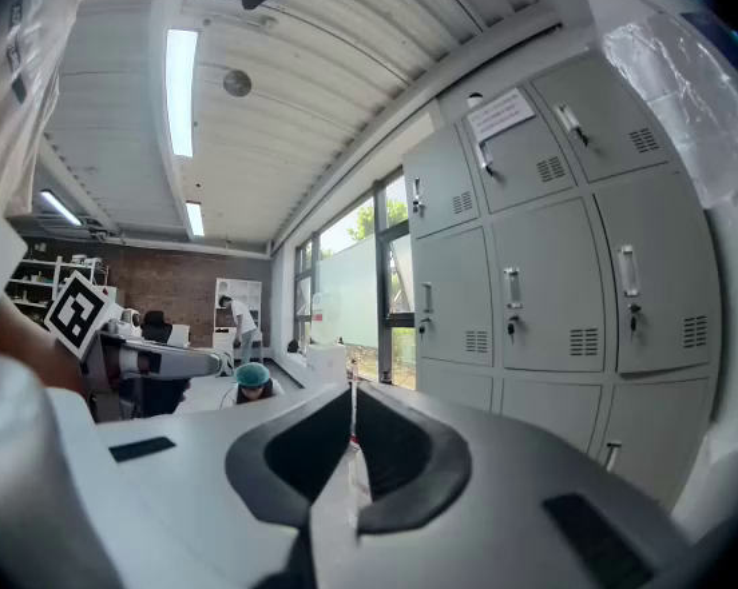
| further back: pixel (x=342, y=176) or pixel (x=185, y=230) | pixel (x=185, y=230) |
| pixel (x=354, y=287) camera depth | 2.45 m |
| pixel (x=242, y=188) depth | 2.34 m |
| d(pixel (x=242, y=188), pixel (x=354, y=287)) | 2.16 m |
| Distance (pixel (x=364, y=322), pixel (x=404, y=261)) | 0.84 m |
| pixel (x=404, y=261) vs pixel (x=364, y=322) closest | pixel (x=404, y=261) |
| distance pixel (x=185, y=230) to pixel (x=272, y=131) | 3.32 m |
